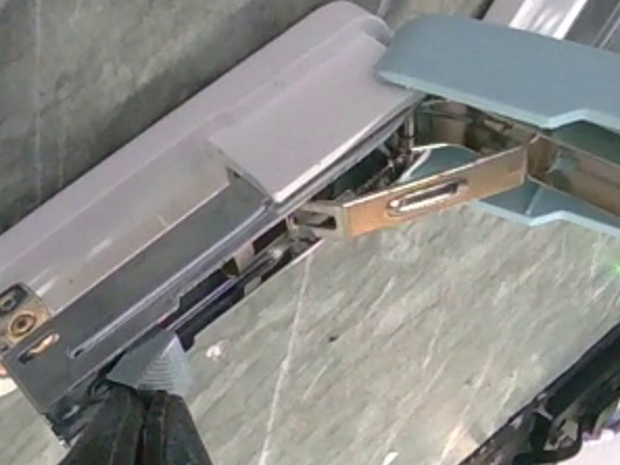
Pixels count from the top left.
Query: Looking at this photo, what's the depth of the surface at column 451, row 51 (cm)? Answer in JSON.
Result: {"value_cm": 16.1}
Query: Tell me the distance from the camera to the surface at column 387, row 211. [cm] Answer in JSON.
Result: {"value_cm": 16.2}
Query: Compute the depth of the surface at column 422, row 297 in camera coordinates. [cm] Answer in JSON.
Result: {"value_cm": 29.2}
Query: Please tell me the depth of the surface at column 272, row 44 as seen from the camera. [cm] Answer in JSON.
Result: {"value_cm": 17.0}
